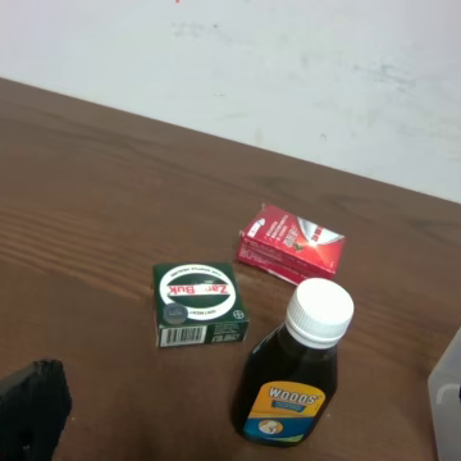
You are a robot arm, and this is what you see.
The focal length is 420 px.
Prompt: Could you tell me the width of the green Zam-Buk box at column 199, row 306? Reply in plain English.
Response: Roughly 61 mm.

Prompt: Looking at the white cap at column 322, row 306, how wide is it? Reply in plain English.
Response: Looks like 28 mm.

Prompt: So which is further, the white cap at column 322, row 306 or the green Zam-Buk box at column 199, row 306? Reply in plain English.
Response: The green Zam-Buk box is the more distant one.

